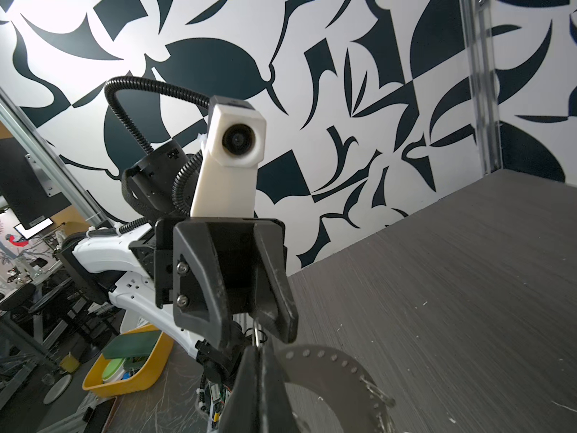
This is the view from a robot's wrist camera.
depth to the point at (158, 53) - 20.2 inches
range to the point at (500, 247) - 20.4 inches
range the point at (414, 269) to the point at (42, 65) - 36.3 inches
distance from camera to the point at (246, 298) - 7.1 inches
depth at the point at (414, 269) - 21.9 inches
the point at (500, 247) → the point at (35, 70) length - 40.8 inches
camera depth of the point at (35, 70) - 18.9 inches
